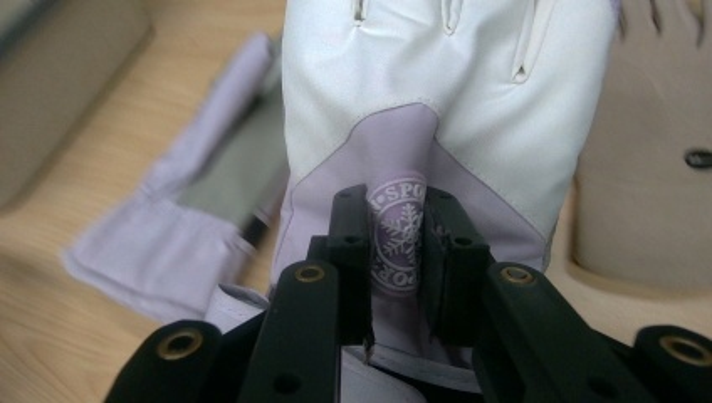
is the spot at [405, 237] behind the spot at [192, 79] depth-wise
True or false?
false

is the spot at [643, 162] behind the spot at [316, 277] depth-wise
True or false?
true

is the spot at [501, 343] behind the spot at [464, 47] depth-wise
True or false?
false

